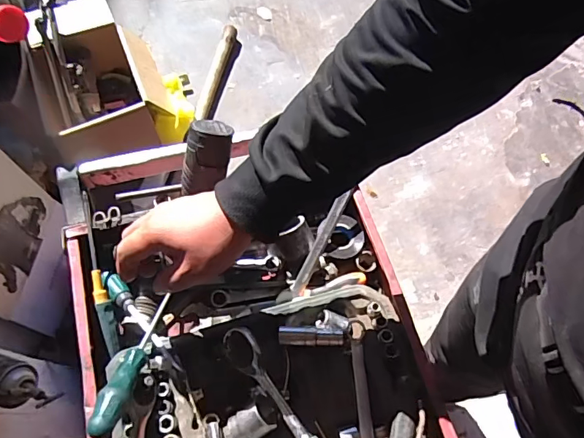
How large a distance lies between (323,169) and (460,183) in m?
1.31

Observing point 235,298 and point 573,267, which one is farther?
point 235,298

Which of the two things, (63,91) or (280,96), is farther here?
(280,96)

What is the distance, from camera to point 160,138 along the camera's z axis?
56.45 inches

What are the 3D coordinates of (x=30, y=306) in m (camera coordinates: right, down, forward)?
(-0.652, 0.216, 1.180)

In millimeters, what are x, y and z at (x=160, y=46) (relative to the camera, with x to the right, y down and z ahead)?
(-480, -636, 1686)

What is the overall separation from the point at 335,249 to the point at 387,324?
119 millimetres

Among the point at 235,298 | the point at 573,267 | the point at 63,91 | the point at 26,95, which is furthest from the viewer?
the point at 63,91

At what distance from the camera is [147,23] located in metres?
1.70

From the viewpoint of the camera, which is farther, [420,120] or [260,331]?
[260,331]

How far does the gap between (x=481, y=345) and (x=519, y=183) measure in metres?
1.15

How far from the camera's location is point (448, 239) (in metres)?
1.49

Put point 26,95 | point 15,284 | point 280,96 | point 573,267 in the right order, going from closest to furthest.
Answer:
point 573,267
point 15,284
point 26,95
point 280,96

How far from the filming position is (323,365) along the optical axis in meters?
0.57

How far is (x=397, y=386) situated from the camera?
0.55 metres

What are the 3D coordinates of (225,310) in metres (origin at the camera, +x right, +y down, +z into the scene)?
(-0.088, 0.120, 0.627)

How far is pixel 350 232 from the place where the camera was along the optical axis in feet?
2.11

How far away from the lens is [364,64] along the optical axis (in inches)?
14.58

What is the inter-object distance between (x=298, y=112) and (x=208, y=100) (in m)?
1.26

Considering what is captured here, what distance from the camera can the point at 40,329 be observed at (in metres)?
1.21

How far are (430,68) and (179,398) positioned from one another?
44.2 centimetres

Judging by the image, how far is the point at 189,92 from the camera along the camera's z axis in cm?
161.5

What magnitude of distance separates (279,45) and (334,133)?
149.3 cm
